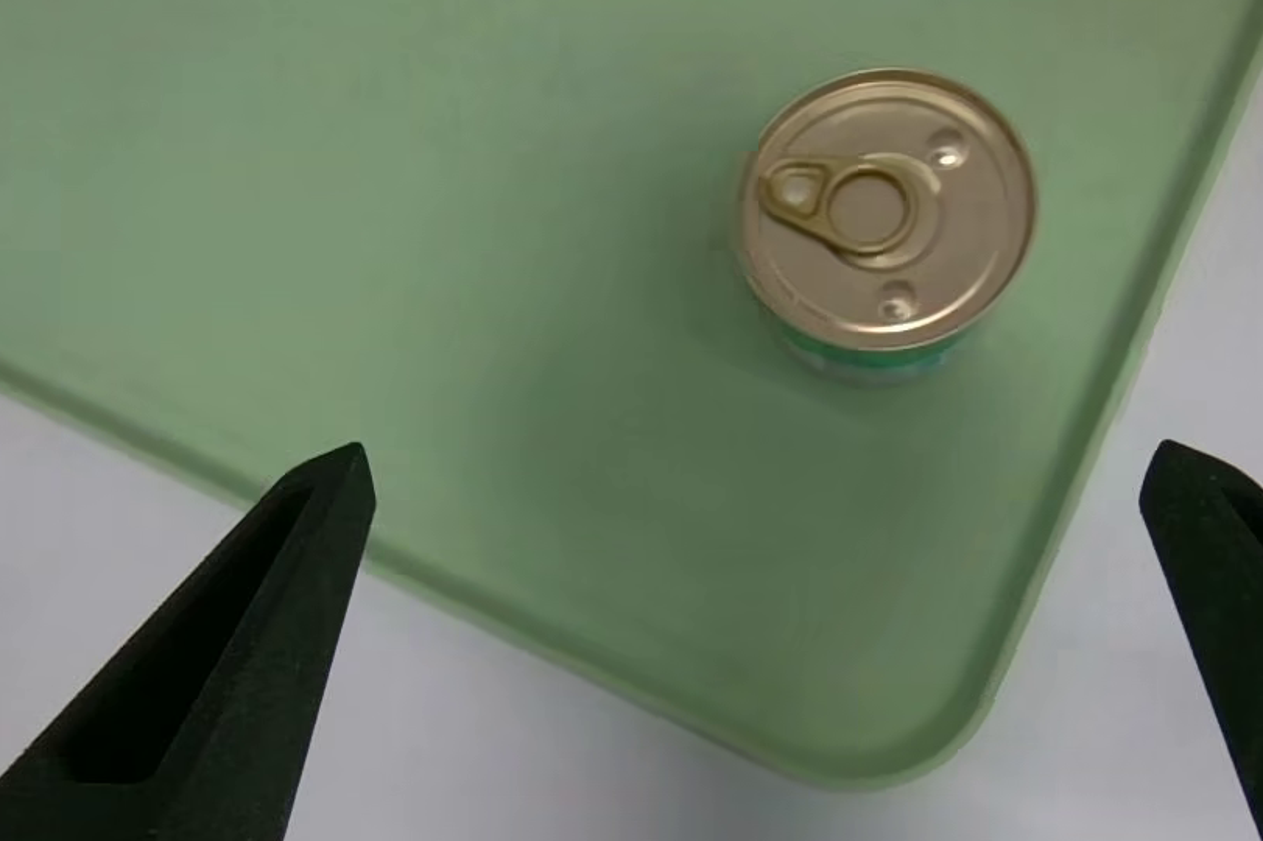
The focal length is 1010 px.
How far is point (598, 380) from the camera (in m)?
0.270
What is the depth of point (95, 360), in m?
0.297
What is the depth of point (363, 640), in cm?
27.2
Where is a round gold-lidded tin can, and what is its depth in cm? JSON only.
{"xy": [890, 206], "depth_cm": 22.7}
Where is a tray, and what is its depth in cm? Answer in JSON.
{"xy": [281, 203], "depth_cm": 29.3}
